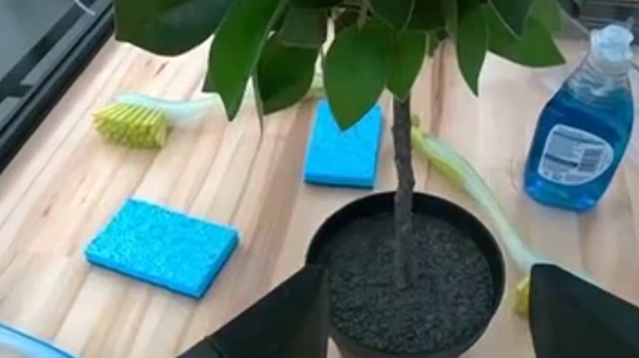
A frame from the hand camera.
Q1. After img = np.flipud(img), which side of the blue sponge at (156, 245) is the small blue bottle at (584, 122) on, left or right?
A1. Right

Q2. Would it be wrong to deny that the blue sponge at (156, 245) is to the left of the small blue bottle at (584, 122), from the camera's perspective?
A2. Yes

